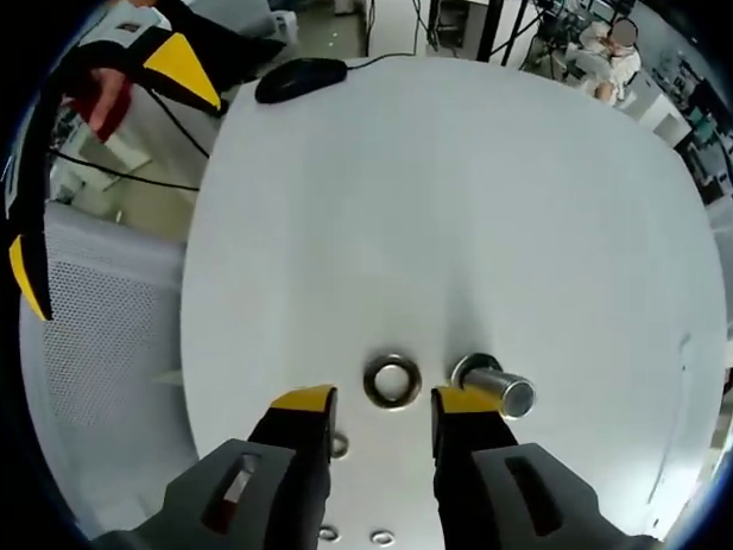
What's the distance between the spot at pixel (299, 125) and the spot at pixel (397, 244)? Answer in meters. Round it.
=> 0.16m
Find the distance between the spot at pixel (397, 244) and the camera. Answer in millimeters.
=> 171mm
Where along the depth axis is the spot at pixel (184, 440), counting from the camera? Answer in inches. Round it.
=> 6in
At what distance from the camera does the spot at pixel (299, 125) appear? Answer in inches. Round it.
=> 8in
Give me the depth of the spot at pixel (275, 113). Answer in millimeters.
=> 222mm
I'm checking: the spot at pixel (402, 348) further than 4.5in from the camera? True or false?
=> true
